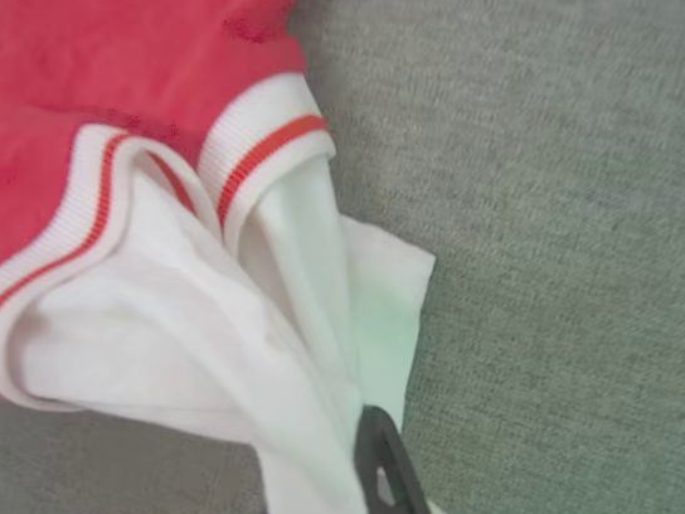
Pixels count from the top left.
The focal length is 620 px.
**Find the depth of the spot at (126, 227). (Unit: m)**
0.115 metres

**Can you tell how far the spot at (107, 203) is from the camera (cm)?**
11.6 centimetres

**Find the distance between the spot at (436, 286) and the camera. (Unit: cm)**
15.4 centimetres

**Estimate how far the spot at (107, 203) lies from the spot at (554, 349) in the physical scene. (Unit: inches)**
4.0 inches

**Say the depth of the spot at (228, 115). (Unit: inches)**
5.4 inches

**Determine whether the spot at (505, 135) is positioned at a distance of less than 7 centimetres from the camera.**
no

